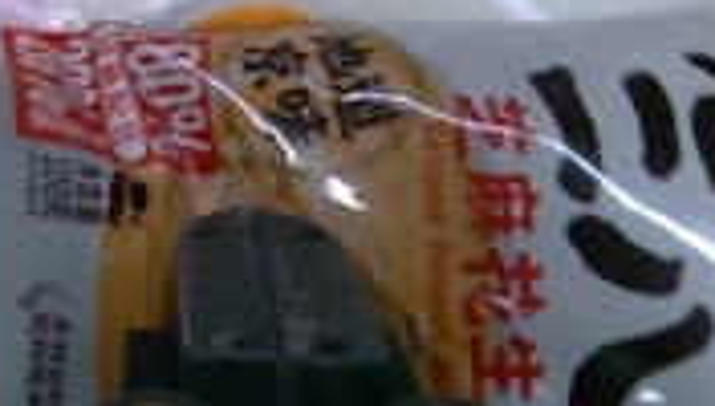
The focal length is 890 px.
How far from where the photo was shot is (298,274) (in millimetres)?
87

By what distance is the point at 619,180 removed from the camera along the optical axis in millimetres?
123

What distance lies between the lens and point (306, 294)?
0.276 ft

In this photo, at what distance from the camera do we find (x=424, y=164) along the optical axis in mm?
98

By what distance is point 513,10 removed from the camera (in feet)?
0.429

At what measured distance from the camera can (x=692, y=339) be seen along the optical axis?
97mm

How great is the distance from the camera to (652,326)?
0.318 feet

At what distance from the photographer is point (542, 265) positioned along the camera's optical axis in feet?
0.318

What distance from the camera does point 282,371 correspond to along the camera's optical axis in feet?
0.244

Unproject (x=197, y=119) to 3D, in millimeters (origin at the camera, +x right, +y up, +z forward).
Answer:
(-18, 9, 96)

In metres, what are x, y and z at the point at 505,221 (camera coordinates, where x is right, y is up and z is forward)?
(0.015, -0.002, 0.100)
